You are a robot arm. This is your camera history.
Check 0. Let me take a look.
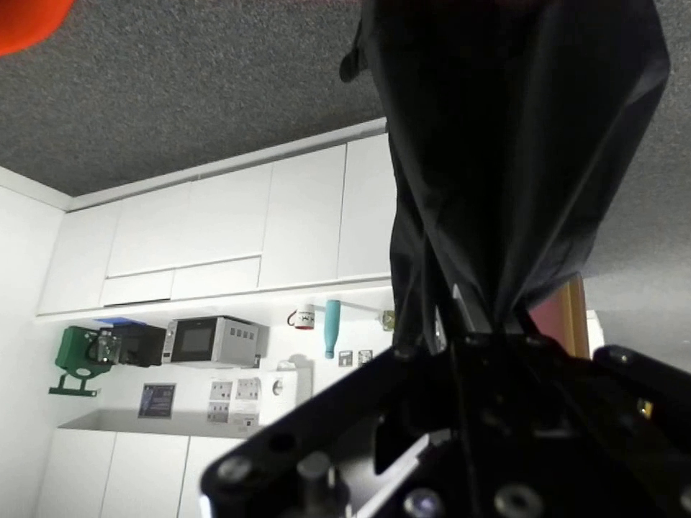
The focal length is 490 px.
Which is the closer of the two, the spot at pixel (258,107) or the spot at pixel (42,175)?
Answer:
the spot at pixel (258,107)
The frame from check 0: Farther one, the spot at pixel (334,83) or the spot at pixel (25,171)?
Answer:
the spot at pixel (25,171)
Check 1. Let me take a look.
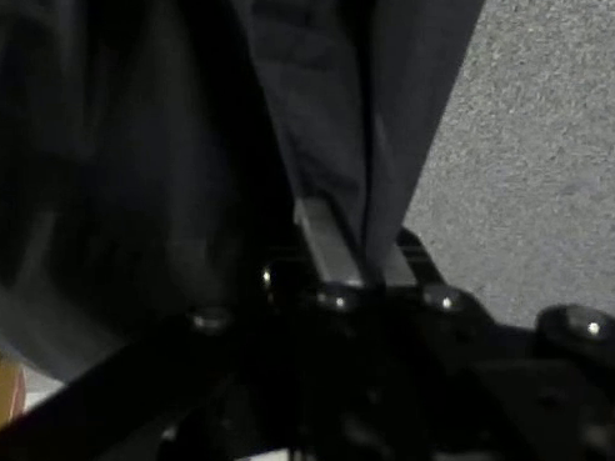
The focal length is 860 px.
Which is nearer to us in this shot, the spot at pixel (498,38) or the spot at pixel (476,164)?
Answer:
the spot at pixel (498,38)
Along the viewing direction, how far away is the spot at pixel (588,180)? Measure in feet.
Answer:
8.8 ft
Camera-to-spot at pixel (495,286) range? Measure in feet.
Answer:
11.1 ft
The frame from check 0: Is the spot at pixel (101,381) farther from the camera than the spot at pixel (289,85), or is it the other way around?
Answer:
the spot at pixel (101,381)
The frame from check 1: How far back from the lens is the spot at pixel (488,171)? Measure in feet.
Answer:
8.7 ft
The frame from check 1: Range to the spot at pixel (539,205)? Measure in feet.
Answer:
9.3 ft
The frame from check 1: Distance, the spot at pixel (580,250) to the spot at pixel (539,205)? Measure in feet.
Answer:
1.2 ft
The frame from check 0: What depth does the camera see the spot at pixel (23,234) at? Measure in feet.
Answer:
10.9 ft
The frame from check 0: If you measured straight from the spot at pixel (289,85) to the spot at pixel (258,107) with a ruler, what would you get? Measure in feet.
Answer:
0.8 ft
